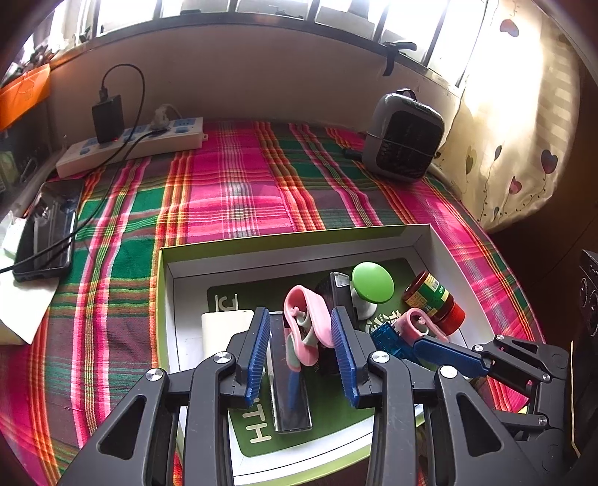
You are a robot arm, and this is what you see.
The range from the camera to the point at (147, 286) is 0.145 m.
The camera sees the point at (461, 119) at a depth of 0.384 m.
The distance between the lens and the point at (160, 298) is 0.113 m.
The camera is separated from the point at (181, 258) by 0.139 m.
